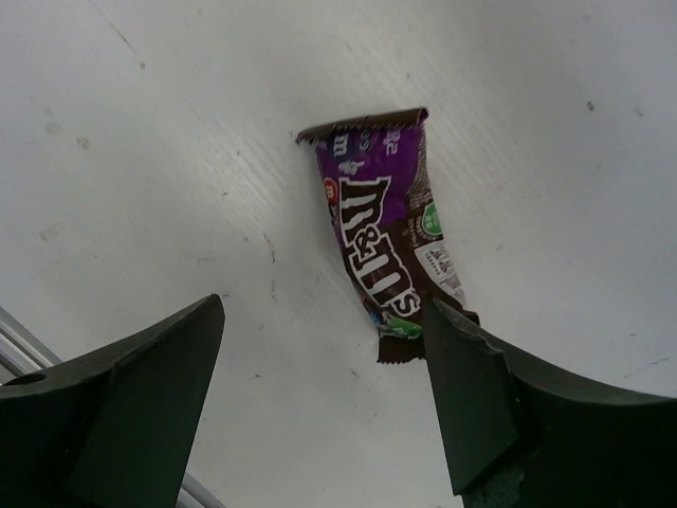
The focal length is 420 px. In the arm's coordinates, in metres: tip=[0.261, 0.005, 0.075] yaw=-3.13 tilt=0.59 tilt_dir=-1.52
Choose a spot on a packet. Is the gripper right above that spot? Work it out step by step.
Packet: at (383, 247)
Spot straight below the gripper: (329, 257)
Gap right in the picture ≈ 0.024 m
Gap up in the picture ≈ 0.011 m
Picture right, in the arm's axes = (cos(yaw), sin(yaw)) = (cos(-3.13), sin(-3.13)) = (-1.000, -0.012)
Picture up, in the arm's axes = (-sin(yaw), cos(yaw)) = (0.012, -1.000)
Move = gap right * picture right + gap up * picture up = 0.024 * (-1.000, -0.012) + 0.011 * (0.012, -1.000) = (-0.024, -0.011) m
Target = tip + move = (0.261, 0.005) + (-0.024, -0.011) = (0.237, -0.006) m
Length of the move = sqrt((-0.024)^2 + (-0.011)^2) = 0.026 m
Lined up (within 0.02 m)? 0.026 >= 0.02, so no
